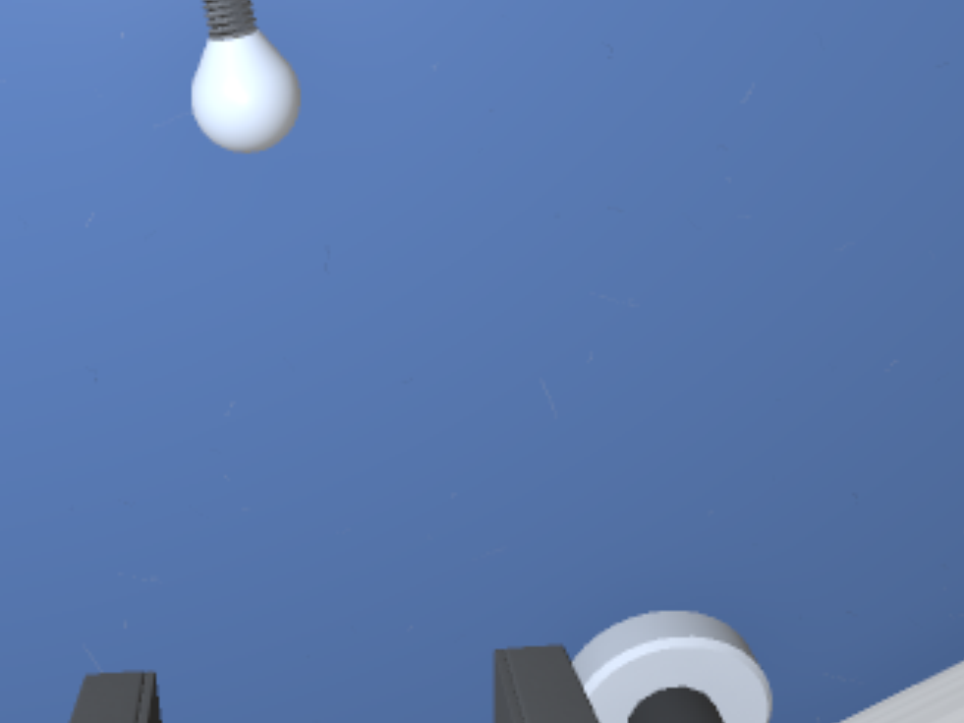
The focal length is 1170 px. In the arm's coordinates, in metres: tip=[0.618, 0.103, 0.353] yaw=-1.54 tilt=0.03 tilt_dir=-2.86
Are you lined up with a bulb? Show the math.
Bulb: pixel (240, 75)
Spot straight below the gripper: (286, 82)
Error right in the picture: about -0.015 m
Error up in the picture: about 0.004 m
Picture right, in the arm's axes = (cos(yaw), sin(yaw)) = (cos(-1.54), sin(-1.54)) = (0.031, -1.000)
Picture up, in the arm's axes = (-sin(yaw), cos(yaw)) = (1.000, 0.031)
Move = error right * picture right + error up * picture up = -0.015 * (0.031, -1.000) + 0.004 * (1.000, 0.031) = (0.004, 0.015) m
New position = tip + move = (0.618, 0.103) + (0.004, 0.015) = (0.622, 0.118) m
Length of the move = sqrt(0.004^2 + 0.015^2) = 0.016 m
Lined up (within 0.02 m)? 0.016 < 0.02, so yes
